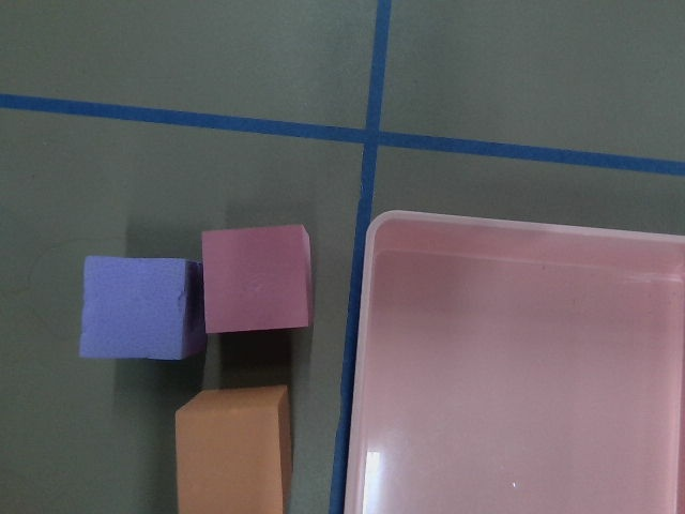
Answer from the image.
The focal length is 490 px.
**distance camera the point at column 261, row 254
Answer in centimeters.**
About 28.6 centimeters

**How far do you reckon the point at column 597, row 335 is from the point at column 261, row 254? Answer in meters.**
About 0.235 meters

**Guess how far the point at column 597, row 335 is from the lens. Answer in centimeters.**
About 34.0 centimeters

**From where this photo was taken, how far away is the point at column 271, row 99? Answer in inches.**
About 14.2 inches

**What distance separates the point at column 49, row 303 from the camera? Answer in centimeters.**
About 35.1 centimeters

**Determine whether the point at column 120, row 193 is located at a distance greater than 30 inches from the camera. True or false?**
False

